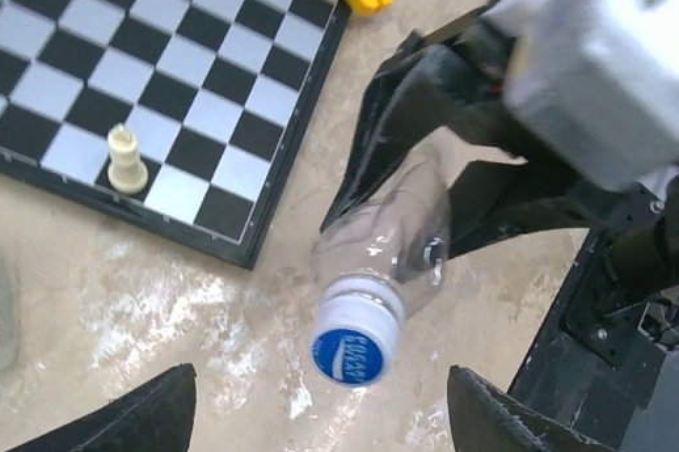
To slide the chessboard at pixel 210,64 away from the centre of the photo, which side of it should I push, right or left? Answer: Right.
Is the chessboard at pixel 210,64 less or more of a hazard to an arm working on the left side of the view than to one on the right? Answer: More.
